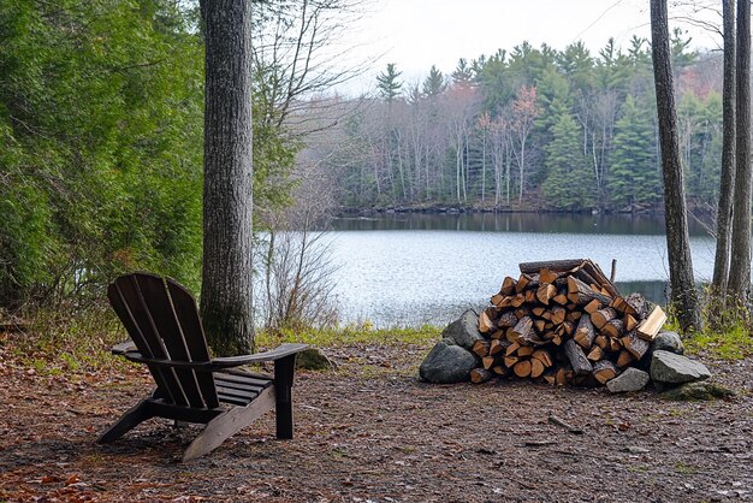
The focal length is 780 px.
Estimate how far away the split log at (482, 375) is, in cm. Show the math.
Edges: (470, 376), (492, 376)
True size ≈ 17.4 cm
Size in pixels = 492 - 470 = 22 px
Depth = focal length · true size / size in pixels = 780 · 17.4 / 22 = 616.9 cm
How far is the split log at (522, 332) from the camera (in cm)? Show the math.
Edges: (524, 316), (524, 345)
True size ≈ 22.5 cm
Size in pixels = 345 - 316 = 29 px
Depth = focal length · true size / size in pixels = 780 · 22.5 / 29 = 605.2 cm
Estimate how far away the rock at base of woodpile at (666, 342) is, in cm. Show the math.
Edges: (652, 346), (684, 346)
True size ≈ 24.3 cm
Size in pixels = 684 - 652 = 32 px
Depth = focal length · true size / size in pixels = 780 · 24.3 / 32 = 592.3 cm
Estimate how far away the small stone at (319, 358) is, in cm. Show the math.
Edges: (295, 364), (337, 364)
True size ≈ 34.9 cm
Size in pixels = 337 - 295 = 42 px
Depth = focal length · true size / size in pixels = 780 · 34.9 / 42 = 648.1 cm
